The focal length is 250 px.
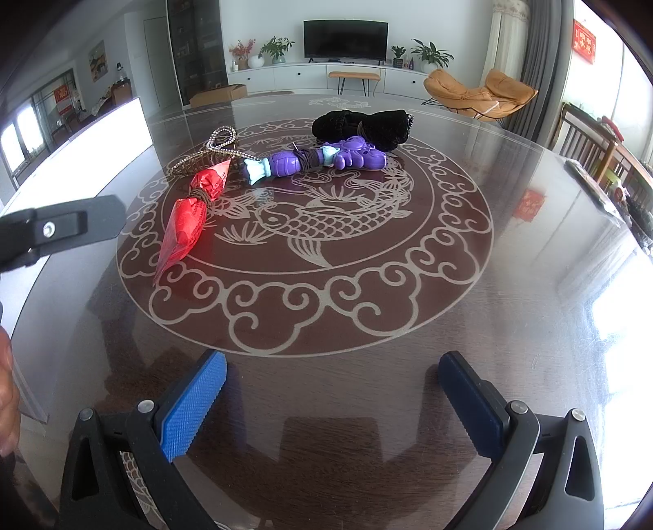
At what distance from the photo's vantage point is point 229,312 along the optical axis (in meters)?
0.121

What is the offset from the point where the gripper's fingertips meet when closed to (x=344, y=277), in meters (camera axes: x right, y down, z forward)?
(0.006, -0.037, 0.005)

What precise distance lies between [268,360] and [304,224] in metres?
0.089

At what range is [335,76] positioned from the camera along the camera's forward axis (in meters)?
1.796

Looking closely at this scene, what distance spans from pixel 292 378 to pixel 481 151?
33.6 cm

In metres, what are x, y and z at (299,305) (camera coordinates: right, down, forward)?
(-0.016, 0.013, 0.124)

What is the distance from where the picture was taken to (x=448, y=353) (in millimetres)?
98

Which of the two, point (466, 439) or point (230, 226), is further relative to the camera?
point (230, 226)

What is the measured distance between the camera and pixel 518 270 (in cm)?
13.8

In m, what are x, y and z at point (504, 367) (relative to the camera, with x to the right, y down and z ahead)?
(0.090, 0.046, 0.101)

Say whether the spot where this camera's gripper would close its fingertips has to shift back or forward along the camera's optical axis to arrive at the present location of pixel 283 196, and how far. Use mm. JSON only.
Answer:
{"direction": "forward", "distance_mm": 49}

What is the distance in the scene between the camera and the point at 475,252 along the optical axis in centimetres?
14.7

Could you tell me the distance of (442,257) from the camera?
0.471 feet

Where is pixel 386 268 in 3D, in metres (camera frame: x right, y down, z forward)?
(0.031, -0.006, 0.138)

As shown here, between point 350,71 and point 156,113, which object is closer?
point 350,71

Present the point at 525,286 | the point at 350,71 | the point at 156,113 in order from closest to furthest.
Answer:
1. the point at 525,286
2. the point at 350,71
3. the point at 156,113

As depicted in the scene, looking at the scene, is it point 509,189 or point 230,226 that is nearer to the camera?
point 230,226

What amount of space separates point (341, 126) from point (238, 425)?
9.27 inches

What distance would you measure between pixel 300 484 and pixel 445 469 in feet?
0.201

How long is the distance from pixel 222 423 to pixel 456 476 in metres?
0.105

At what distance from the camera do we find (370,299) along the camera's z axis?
12.6 cm

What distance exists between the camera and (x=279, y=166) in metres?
0.178

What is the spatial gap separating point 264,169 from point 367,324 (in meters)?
0.144

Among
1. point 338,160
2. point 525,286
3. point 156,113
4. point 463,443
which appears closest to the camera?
point 463,443

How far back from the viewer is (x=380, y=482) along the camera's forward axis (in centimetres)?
7.5

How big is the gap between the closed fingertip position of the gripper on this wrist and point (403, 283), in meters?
0.051

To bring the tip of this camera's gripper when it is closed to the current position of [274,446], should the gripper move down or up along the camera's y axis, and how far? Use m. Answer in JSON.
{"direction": "down", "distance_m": 0.033}
